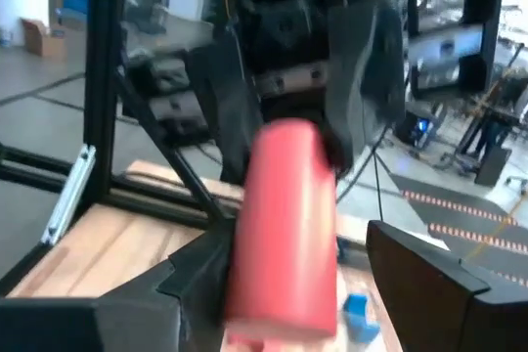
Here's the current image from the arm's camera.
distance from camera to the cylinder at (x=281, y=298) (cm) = 6.9
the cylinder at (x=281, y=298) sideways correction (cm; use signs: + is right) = -0.9
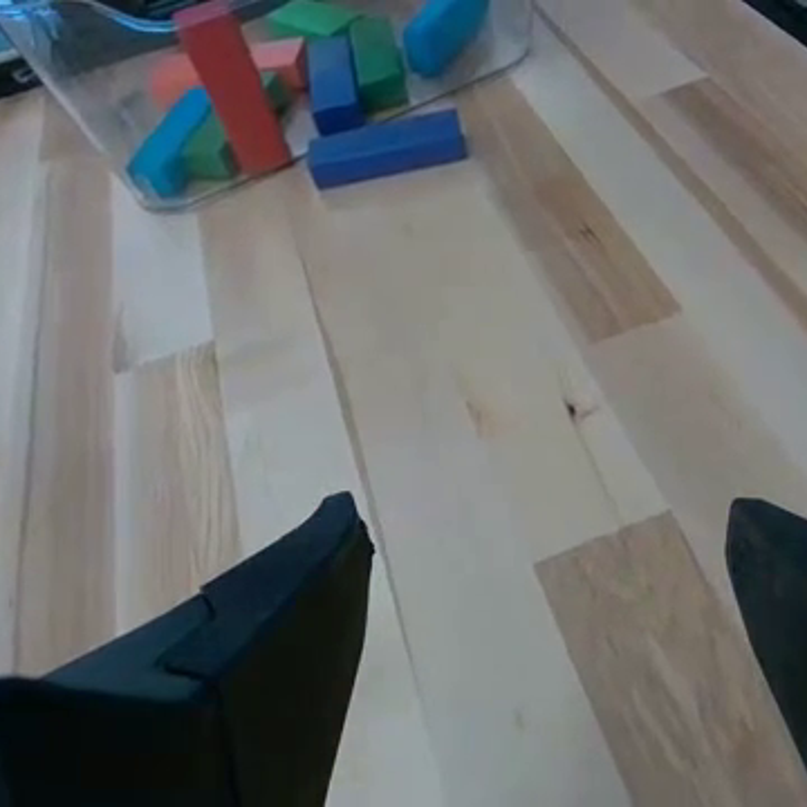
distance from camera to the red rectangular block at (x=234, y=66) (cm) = 32.9
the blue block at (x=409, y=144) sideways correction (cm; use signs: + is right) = -4.6
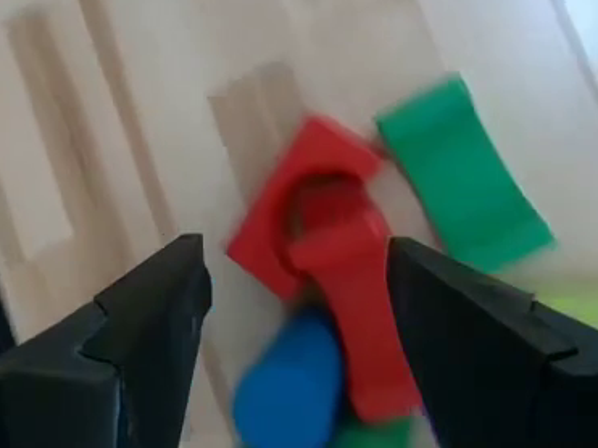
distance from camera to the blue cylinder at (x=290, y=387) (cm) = 15.2
